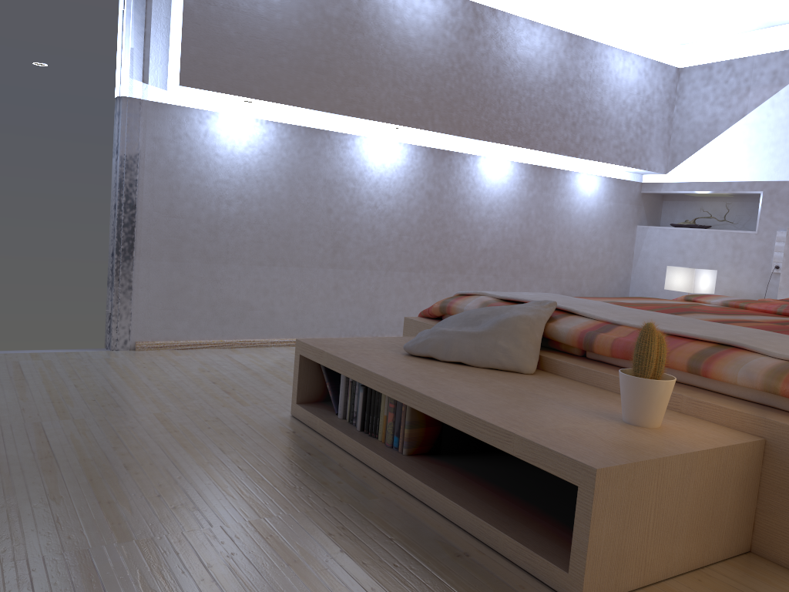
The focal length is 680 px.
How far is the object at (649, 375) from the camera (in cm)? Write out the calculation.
Edges: (659, 329), (628, 423)
Real size ~ 26.1 cm
Size in pixels = sqrt((659 - 628)**2 + (423 - 329)**2) = 99 px
Distance from the camera = focal length * real size / size in pixels = 680 * 26.1 / 99 = 179.3 cm
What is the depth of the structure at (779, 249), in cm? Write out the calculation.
Edges: (781, 230), (777, 272)
Real size ~ 29.4 cm
Size in pixels = sqrt((781 - 777)**2 + (272 - 230)**2) = 42 px
Distance from the camera = focal length * real size / size in pixels = 680 * 29.4 / 42 = 476.0 cm
